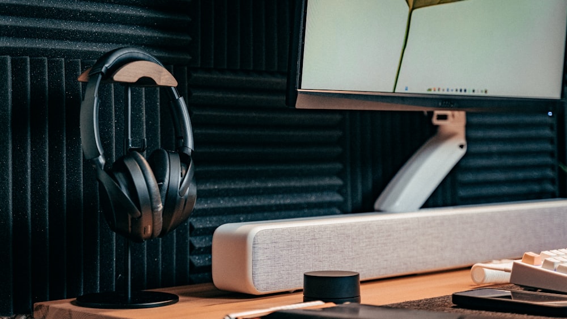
Compare the depth of the headphone ear cup seen at (149,192) and the monitor stand arm joint; which is closer to the camera? Reply in plain English.
=> Of the monitor stand arm joint and the headphone ear cup seen at (149,192), the one nearer the lens is the headphone ear cup.
How far should the jaws open to grab the monitor stand arm joint (cm)? No need to be exact. Reply in plain English.
=> The breadth of the monitor stand arm joint is about 5 centimetres.
Which object is physically larger, the black headphone or the headphone ear cup seen at (149,192)? Reply in plain English.
=> In the comparison of the headphone ear cup seen at (149,192) and the black headphone, the larger is the black headphone.
What is the longest measurement of the headphone stand (cm)? No need to be exact. Reply in plain English.
=> Physically, the headphone stand is about 26 centimetres in length.
Give me the range from the camera to the stylus pen. (in cm) No need to be exact. Reply in plain English.
=> In this image, the depth of the stylus pen is roughly 101 centimetres.
What's the depth of the headphone headband in this frame (cm)? No need to be exact. Reply in plain English.
=> Seen from the camera, the headphone headband lies at a depth of 113 centimetres.
